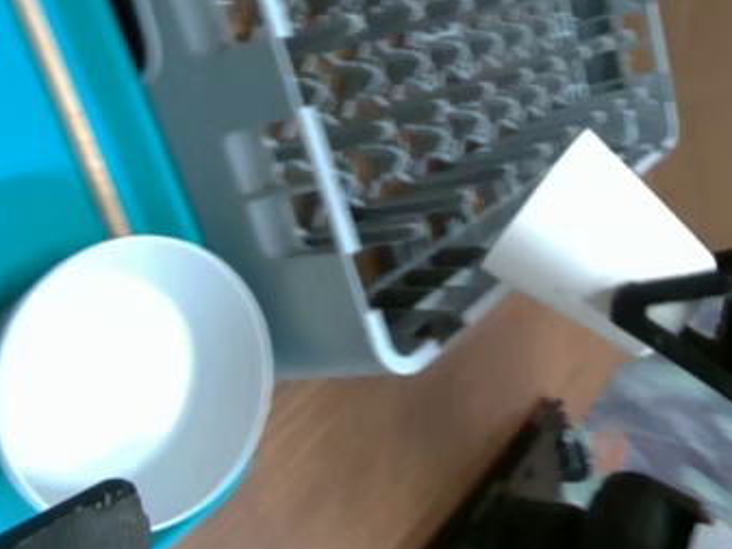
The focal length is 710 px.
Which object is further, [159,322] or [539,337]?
[539,337]

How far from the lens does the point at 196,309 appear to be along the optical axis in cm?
35.4

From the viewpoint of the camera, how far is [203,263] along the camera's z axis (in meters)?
0.331

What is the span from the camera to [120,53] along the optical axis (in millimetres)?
342

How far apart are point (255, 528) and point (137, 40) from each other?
0.256 m

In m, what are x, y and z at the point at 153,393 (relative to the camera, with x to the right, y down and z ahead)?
(-0.098, 0.056, 0.355)

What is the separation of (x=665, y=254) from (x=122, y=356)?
247mm

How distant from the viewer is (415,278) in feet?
1.582

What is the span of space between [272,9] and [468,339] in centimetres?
32.7

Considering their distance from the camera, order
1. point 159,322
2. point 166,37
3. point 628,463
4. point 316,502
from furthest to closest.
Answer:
point 628,463 → point 316,502 → point 159,322 → point 166,37

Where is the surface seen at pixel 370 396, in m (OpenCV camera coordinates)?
(0.004, 0.080, 0.471)

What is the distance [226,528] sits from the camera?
0.387 metres

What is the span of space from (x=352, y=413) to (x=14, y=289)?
0.212m

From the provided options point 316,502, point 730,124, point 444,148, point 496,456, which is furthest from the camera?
point 730,124

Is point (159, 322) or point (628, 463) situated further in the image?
point (628, 463)

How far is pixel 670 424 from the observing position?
1.025 metres

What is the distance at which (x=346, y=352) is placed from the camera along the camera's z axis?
345mm

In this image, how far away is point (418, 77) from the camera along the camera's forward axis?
0.495 metres

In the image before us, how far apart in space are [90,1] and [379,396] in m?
0.281

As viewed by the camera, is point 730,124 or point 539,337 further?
point 730,124

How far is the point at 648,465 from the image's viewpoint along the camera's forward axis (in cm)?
107.0

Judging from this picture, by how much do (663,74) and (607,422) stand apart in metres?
0.637

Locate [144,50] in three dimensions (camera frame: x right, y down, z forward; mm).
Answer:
(-100, -103, 344)
